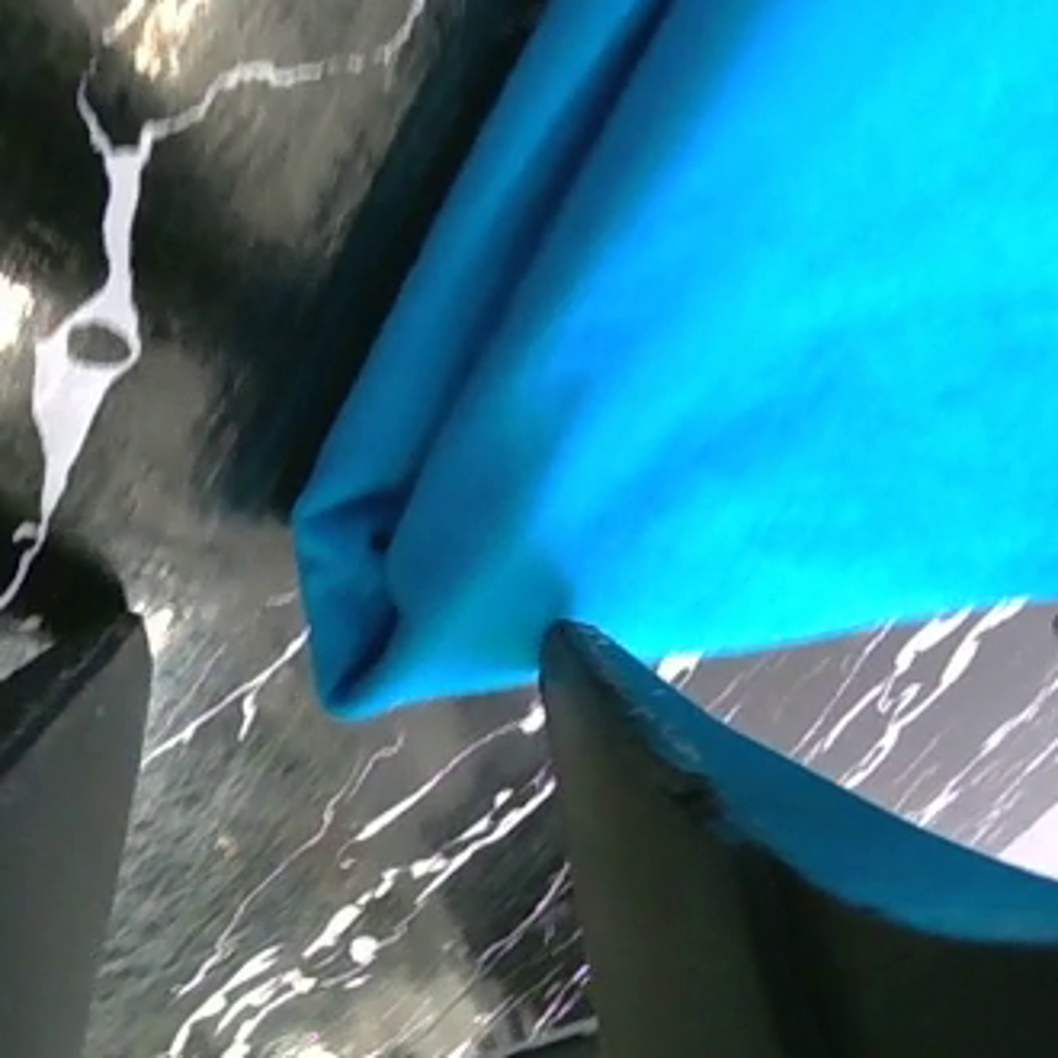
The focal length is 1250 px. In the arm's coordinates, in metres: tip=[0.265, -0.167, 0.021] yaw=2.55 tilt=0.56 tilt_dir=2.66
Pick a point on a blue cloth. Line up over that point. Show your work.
Blue cloth: pixel (918, 171)
Going straight down, the gripper lands at: (335, 651)
Error right in the image ≈ 0.077 m
Error up in the image ≈ 0.043 m
Image right, in the arm's axes = (cos(yaw), sin(yaw)) = (cos(2.55), sin(2.55)) = (-0.830, 0.558)
Image up, in the arm's axes = (-sin(yaw), cos(yaw)) = (-0.558, -0.830)
Move = error right · image right + error up · image up = 0.077 · (-0.830, 0.558) + 0.043 · (-0.558, -0.830) = (-0.088, 0.007) m
New position = tip + move = (0.265, -0.167) + (-0.088, 0.007) = (0.177, -0.160) m
Length of the move = √((-0.088)² + 0.007²) = 0.088 m
Already lined up (within 0.02 m)? 0.088 ≥ 0.02, so no
